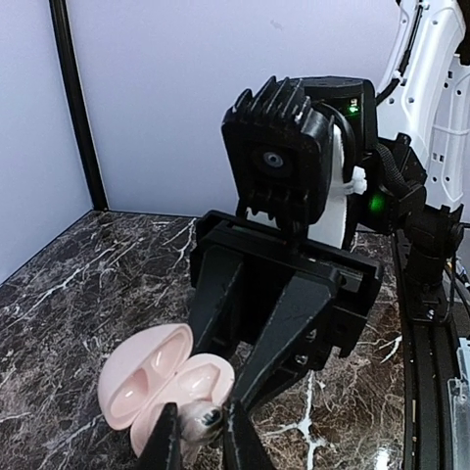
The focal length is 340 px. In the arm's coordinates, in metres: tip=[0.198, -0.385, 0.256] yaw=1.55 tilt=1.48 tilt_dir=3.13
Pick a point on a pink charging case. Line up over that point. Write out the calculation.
Pink charging case: at (150, 372)
Spot straight below the gripper: below the image
Error right in the image ≈ -0.018 m
Error up in the image ≈ 0.018 m
Image right, in the arm's axes = (cos(yaw), sin(yaw)) = (cos(1.55), sin(1.55)) = (0.021, 1.000)
Image up, in the arm's axes = (-sin(yaw), cos(yaw)) = (-1.000, 0.021)
Move = error right * image right + error up * image up = -0.018 * (0.021, 1.000) + 0.018 * (-1.000, 0.021) = (-0.018, -0.018) m
New position = tip + move = (0.198, -0.385) + (-0.018, -0.018) = (0.180, -0.403) m
Distance to move = sqrt((-0.018)^2 + (-0.018)^2) = 0.025 m
Lined up before moving (within 0.02 m)? 0.025 >= 0.02, so no
